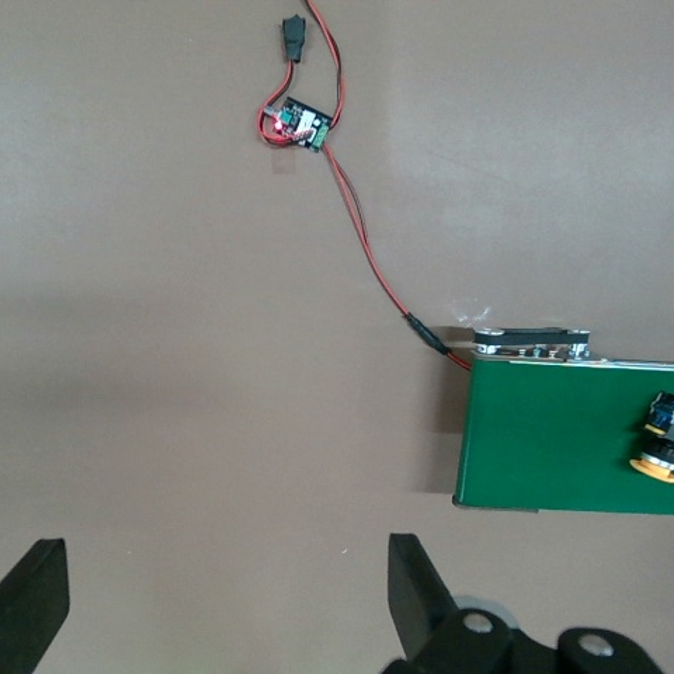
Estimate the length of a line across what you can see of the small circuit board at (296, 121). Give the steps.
Physical span ≈ 5.0 cm
Opposite edges: (278, 112), (324, 136)
Apparent span = √((324 − 278)² + (136 − 112)²) = 52 px
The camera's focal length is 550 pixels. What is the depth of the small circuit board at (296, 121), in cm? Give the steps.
Distance from the camera = focal length × physical span ÷ apparent span = 550 × 5.0 ÷ 52 = 52.9 cm
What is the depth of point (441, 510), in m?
0.61
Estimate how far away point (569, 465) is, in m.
0.52
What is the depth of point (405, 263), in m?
0.56
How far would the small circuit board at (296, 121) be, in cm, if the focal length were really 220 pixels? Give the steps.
Distance from the camera = focal length × physical span ÷ apparent span = 220 × 5.0 ÷ 52 = 21.2 cm
